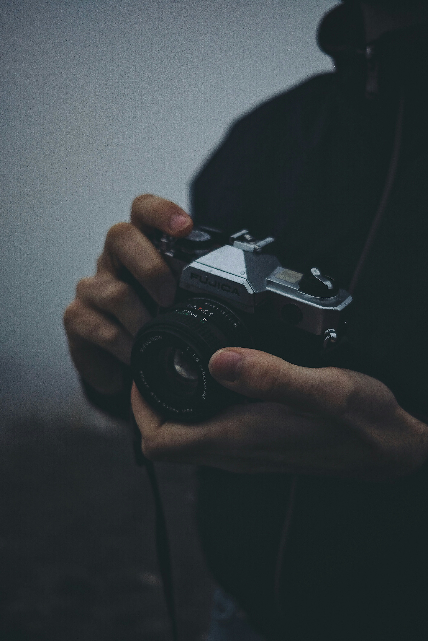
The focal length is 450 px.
distance from camera to the silver and black camera near 231,319 = 25.1 cm.
distance from camera to the camera lens near 186,358 = 25.7 cm.
range the camera lens near 186,358 to the silver and black camera near 231,319 = 3.4 cm.
the camera lens near 186,358 width, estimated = 6.1 cm.
width of the silver and black camera near 231,319 = 11.7 cm.
